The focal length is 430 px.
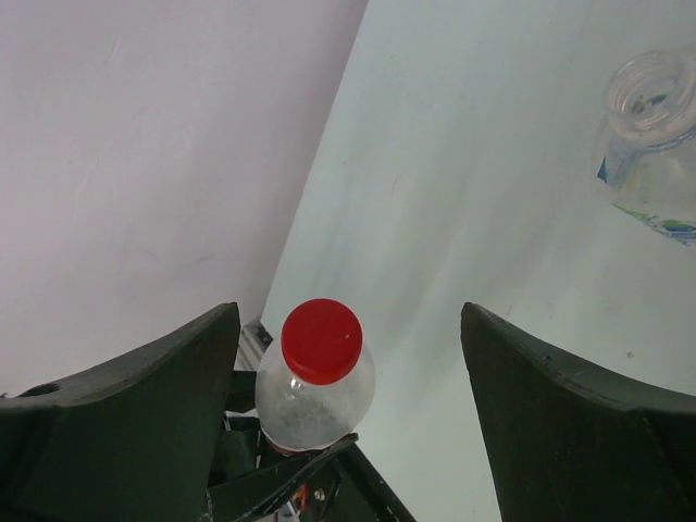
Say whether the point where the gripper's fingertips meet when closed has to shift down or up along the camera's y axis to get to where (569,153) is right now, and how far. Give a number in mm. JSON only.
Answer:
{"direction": "up", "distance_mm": 114}

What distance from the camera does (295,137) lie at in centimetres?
78.7

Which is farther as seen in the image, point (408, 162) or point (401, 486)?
point (408, 162)

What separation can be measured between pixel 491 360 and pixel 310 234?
2.026 ft

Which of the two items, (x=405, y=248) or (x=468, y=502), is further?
(x=405, y=248)

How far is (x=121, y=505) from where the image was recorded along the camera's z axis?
0.076 metres

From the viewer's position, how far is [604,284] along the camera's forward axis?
1.086 ft

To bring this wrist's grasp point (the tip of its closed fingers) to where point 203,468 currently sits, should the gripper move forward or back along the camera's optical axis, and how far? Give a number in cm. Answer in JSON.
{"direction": "back", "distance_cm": 3.6}

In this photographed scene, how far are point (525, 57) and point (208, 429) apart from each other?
1.514 ft

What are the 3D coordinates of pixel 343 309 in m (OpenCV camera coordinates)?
(-0.004, 0.018, 0.171)

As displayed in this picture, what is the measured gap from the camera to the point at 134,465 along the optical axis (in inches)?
3.06

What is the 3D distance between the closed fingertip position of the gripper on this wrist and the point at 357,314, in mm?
429

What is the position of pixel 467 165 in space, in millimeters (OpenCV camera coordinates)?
(126, -108, 469)

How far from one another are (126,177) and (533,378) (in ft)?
2.368

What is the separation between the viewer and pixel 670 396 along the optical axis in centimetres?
7.1

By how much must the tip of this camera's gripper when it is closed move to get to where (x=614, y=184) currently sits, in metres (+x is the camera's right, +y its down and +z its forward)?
(0.122, -0.053, 0.045)

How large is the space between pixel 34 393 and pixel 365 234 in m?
0.527

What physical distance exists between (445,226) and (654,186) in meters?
0.300

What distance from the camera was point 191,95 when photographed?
67.7cm

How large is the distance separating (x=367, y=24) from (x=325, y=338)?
0.685 metres

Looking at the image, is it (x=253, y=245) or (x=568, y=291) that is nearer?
(x=568, y=291)

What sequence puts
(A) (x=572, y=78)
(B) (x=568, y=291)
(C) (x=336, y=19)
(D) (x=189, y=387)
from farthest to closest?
1. (C) (x=336, y=19)
2. (A) (x=572, y=78)
3. (B) (x=568, y=291)
4. (D) (x=189, y=387)

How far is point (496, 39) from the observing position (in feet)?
1.539

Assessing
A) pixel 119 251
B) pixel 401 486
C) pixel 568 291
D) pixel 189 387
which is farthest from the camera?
pixel 119 251

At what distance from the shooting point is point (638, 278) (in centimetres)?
31.1

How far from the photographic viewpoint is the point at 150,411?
0.084 m

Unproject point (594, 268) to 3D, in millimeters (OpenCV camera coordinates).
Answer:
(194, 3, 339)
